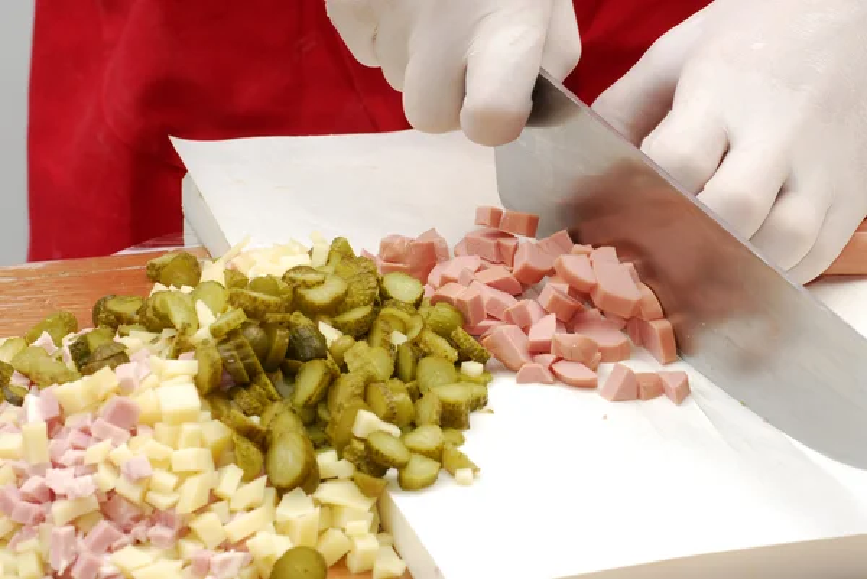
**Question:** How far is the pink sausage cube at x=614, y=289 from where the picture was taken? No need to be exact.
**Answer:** 0.54 meters

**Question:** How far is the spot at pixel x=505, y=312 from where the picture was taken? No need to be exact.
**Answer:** 0.54 meters

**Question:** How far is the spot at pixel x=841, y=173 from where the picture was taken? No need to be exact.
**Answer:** 0.56 meters

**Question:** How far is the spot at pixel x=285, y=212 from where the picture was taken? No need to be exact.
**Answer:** 0.62 meters

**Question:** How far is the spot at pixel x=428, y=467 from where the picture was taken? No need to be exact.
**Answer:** 0.47 meters

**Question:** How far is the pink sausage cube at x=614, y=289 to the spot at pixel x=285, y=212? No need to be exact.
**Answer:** 0.14 meters

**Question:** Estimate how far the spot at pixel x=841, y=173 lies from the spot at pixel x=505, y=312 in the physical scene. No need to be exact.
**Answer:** 0.12 meters

